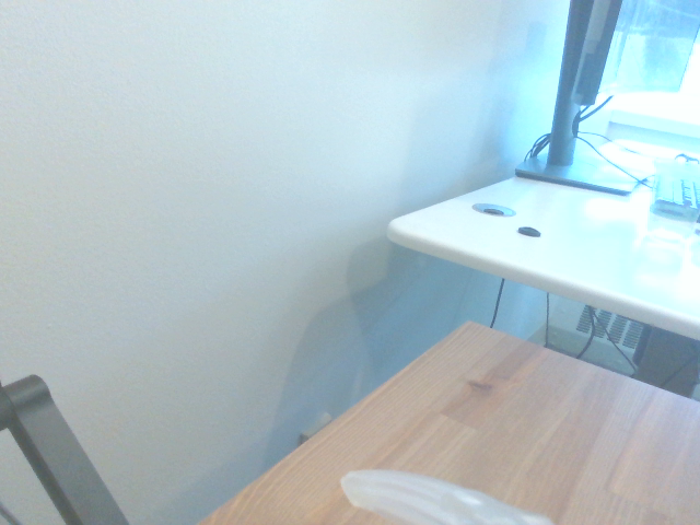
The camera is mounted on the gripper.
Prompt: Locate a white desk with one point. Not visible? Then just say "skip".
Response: (x=547, y=252)

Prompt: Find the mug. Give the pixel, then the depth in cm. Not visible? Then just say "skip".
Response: skip

